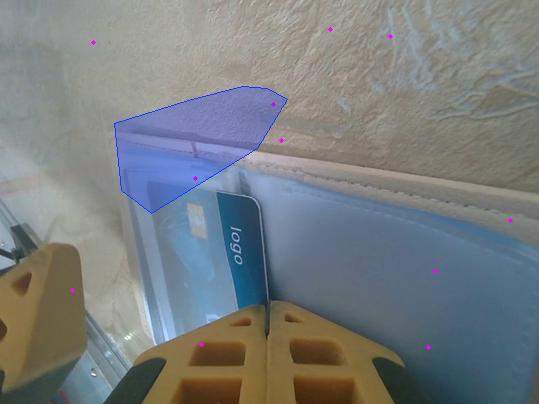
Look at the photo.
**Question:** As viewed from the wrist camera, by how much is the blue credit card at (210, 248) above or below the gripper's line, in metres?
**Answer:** Up by 0.009 meters.

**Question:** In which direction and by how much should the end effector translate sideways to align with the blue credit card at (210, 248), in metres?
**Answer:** Left by 0.019 meters.

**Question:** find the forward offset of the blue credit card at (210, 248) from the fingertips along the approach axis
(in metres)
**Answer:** 0.021 meters.

